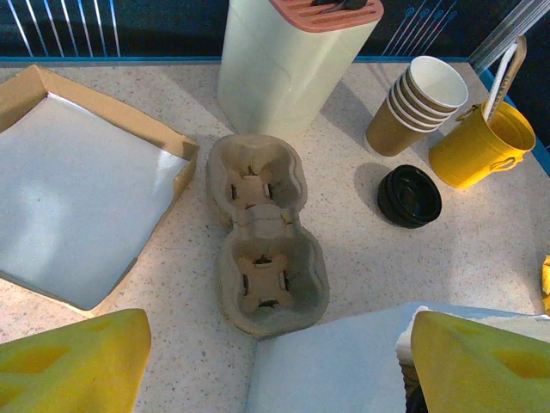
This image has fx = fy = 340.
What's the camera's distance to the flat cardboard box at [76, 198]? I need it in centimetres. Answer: 36.8 cm.
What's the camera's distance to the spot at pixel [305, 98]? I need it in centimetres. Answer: 40.5 cm.
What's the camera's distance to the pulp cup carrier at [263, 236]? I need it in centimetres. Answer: 33.4 cm.
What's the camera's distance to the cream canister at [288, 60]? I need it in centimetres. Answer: 34.0 cm.
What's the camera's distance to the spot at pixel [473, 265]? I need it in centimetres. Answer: 49.5 cm.
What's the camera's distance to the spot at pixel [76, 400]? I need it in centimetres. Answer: 6.3 cm.
